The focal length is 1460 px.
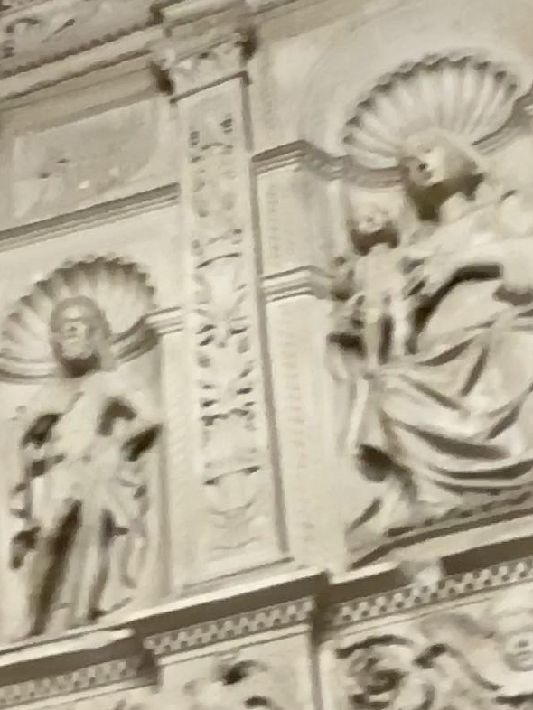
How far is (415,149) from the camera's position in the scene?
2.54m

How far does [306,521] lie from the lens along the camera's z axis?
7.01ft

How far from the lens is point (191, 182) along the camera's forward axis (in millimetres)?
2647

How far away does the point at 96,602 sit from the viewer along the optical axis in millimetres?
2219

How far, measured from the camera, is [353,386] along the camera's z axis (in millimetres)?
2229

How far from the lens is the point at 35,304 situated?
2639 millimetres

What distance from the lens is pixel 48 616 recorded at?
224 centimetres
